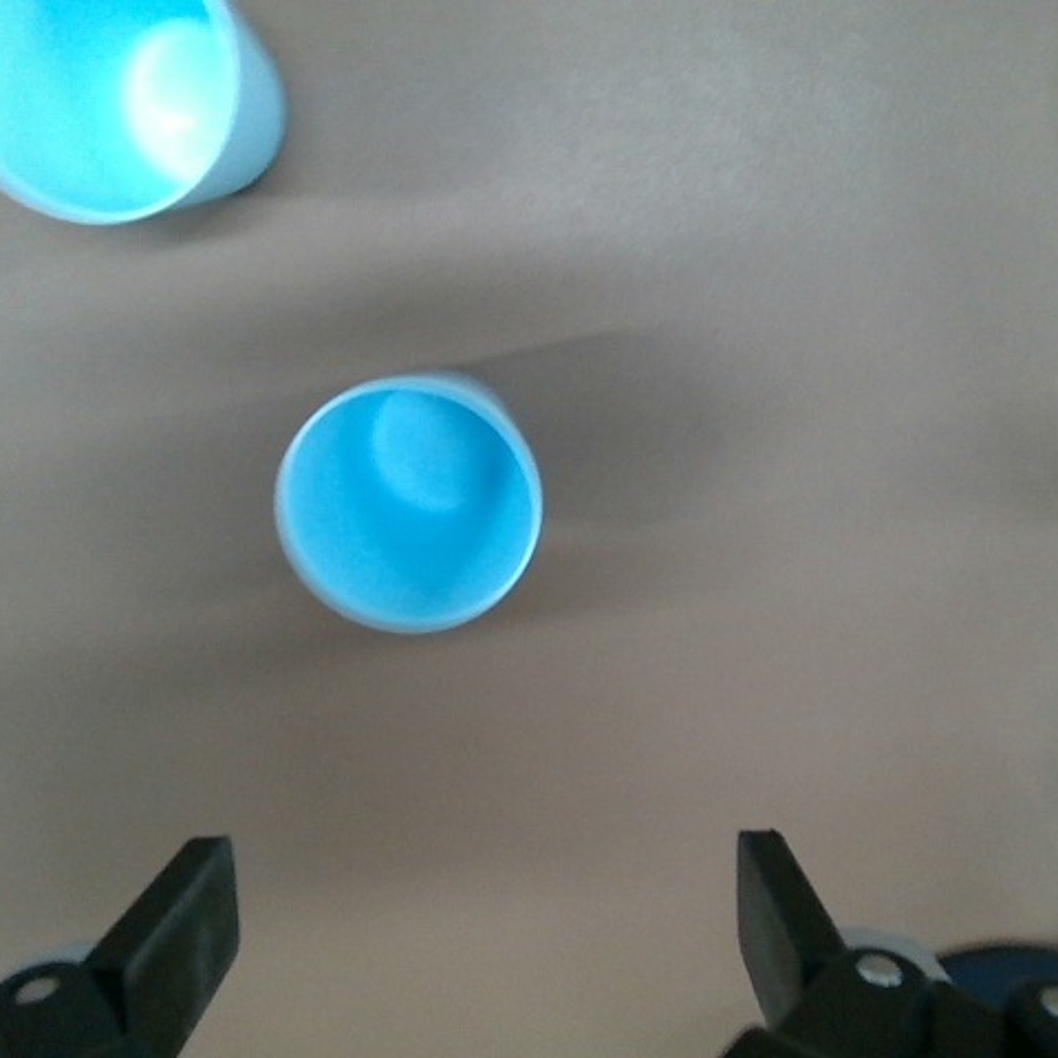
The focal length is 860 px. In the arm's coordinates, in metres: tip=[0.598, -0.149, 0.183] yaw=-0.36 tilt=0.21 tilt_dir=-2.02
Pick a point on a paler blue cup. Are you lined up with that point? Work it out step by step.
Paler blue cup: pixel (411, 505)
Going straight down, the gripper lands at: (521, 531)
Gap right in the image: about -0.044 m
Gap up in the image: about 0.011 m
Image right, in the arm's axes = (cos(yaw), sin(yaw)) = (cos(-0.36), sin(-0.36)) = (0.936, -0.352)
Image up, in the arm's axes = (-sin(yaw), cos(yaw)) = (0.352, 0.936)
Move = gap right * image right + gap up * image up = -0.044 * (0.936, -0.352) + 0.011 * (0.352, 0.936) = (-0.037, 0.026) m
Target = tip + move = (0.598, -0.149) + (-0.037, 0.026) = (0.561, -0.123) m
Distance to move = sqrt((-0.037)^2 + 0.026^2) = 0.045 m
Lined up (within 0.02 m)? 0.045 >= 0.02, so no
